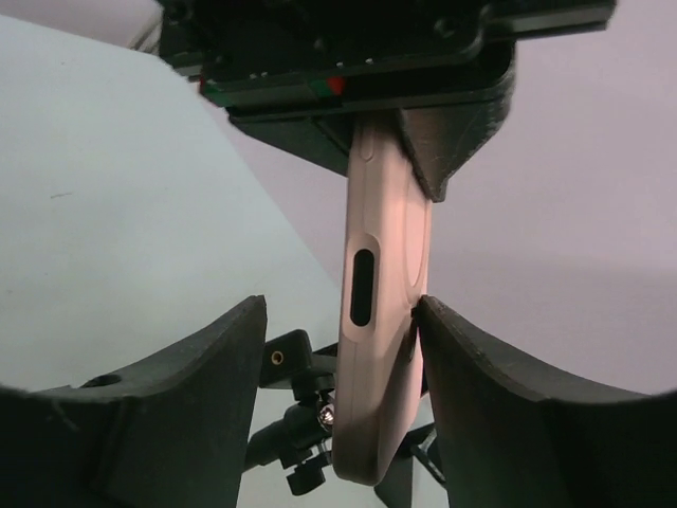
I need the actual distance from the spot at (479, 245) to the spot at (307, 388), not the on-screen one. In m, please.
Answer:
0.509 metres
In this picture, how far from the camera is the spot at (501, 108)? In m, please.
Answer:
0.080 metres
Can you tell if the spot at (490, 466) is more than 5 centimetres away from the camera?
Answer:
yes
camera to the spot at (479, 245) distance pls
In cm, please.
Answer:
67.8 centimetres
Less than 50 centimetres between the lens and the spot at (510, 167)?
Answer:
no
